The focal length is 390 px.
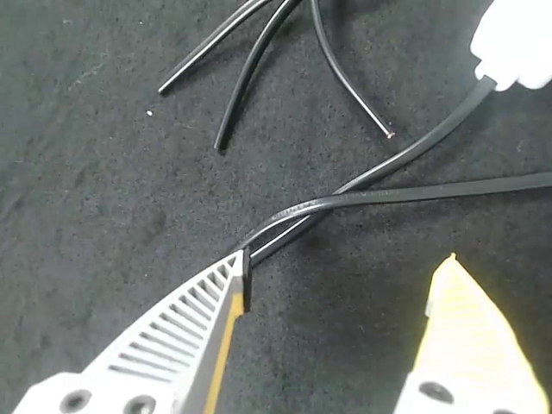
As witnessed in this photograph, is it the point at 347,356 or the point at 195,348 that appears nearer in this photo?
the point at 195,348

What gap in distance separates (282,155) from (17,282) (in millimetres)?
126

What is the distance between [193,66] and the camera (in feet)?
0.533

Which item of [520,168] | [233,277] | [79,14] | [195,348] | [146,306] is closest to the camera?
[195,348]

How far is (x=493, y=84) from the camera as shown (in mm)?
126

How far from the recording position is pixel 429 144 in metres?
0.132

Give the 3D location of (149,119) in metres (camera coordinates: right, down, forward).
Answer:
(-0.049, -0.035, 0.164)

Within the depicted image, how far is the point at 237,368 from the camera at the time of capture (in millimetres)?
142

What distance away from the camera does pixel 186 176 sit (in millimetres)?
157

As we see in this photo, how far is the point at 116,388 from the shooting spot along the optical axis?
2.84 inches

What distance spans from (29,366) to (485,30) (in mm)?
210

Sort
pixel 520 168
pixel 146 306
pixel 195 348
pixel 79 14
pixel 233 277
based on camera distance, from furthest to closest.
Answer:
pixel 79 14, pixel 146 306, pixel 520 168, pixel 233 277, pixel 195 348

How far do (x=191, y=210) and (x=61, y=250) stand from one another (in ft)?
0.197

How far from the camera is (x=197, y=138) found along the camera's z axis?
0.518ft

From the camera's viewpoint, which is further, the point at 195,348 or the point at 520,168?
the point at 520,168

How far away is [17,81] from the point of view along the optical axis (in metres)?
0.183

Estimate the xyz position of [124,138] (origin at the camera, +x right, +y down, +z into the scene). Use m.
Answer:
(-0.060, -0.027, 0.166)

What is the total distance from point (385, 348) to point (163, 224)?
0.094 metres

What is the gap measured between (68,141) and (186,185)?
60mm

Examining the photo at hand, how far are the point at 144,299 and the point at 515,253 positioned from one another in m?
0.132

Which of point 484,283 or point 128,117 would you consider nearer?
point 484,283

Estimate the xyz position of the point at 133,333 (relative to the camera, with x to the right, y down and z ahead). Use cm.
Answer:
(-3.0, 3.0, 8.9)

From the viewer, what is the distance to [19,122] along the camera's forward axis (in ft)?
0.590
